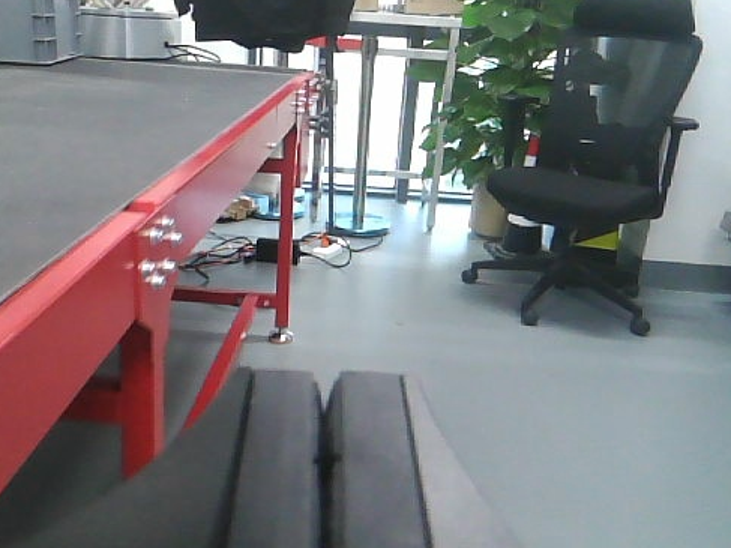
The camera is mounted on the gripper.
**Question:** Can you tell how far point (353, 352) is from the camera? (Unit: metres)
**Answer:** 2.314m

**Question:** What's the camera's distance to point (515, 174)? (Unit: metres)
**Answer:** 2.726m

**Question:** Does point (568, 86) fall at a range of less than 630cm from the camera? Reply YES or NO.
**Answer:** YES

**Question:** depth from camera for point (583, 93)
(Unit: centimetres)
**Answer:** 290.8cm

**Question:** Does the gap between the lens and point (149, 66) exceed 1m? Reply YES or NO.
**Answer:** YES

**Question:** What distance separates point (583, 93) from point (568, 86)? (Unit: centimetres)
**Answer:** 6.6cm

